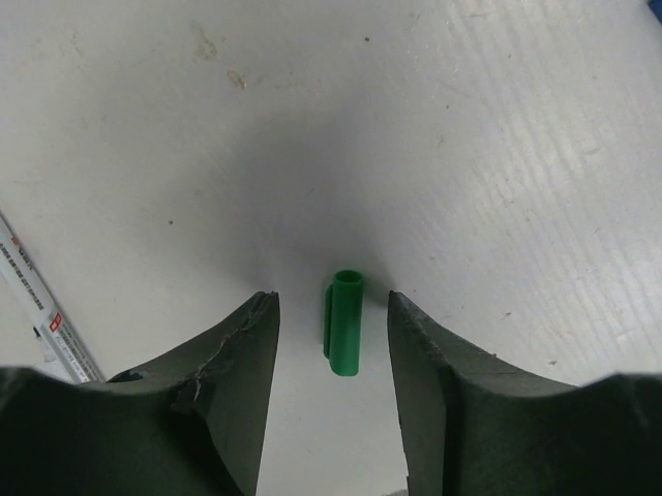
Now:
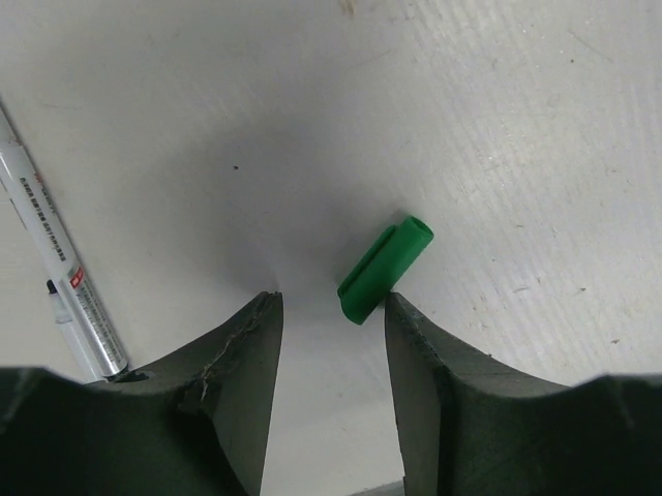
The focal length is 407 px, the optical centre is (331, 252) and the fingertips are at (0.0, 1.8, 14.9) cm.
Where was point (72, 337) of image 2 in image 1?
[59, 373]
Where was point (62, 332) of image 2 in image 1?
[49, 369]
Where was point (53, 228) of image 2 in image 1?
[30, 282]
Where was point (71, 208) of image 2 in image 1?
[48, 262]
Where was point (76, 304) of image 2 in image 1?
[56, 345]
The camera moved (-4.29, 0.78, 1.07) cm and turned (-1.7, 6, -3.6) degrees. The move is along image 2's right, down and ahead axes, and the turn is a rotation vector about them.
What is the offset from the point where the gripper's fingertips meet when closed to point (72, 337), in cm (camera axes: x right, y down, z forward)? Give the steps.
Same point in image 1: (59, 373)
Lens distortion: small
Corrected for the turn = (59, 373) rotated by (1.7, -6, 3.6) degrees = (-12, 349)
Disparity in x = -12 - 72 = -84 px
Pixels from centre = -12 - 331 = -343 px
Depth = (focal length × move right - pixels from centre × move ahead) / disparity = (407 × (-4.29) - (-343) × 1.07) / (-84) = (-1746.03 - (-367.01)) / (-84) = -1379.02 / (-84) = 16.4 cm
Right of the camera ≈ -10.6 cm
Down from the camera ≈ 3.5 cm
Offset = (right, down, depth) - fingertips = (-10.6, 3.5, 16.4) - (0.0, 1.8, 14.9) = (-10.6, 1.7, 1.5) cm
Between the fingers? no
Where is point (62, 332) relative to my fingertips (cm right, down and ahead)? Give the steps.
Same point in image 1: (49, 369)
Lens distortion: small
Corrected for the turn = (49, 369) rotated by (1.7, -6, 3.6) degrees = (-24, 345)
Disparity in x = -24 - 62 = -86 px
Pixels from centre = -24 - 331 = -355 px
Depth = (focal length × move right - pixels from centre × move ahead) / disparity = (407 × (-4.29) - (-355) × 1.07) / (-86) = (-1746.03 - (-379.85)) / (-86) = -1366.18 / (-86) = 15.9 cm
Right of the camera ≈ -10.7 cm
Down from the camera ≈ 3.2 cm
Offset = (right, down, depth) - fingertips = (-10.7, 3.2, 15.9) - (0.0, 1.8, 14.9) = (-10.7, 1.4, 1.0) cm
Between the fingers? no
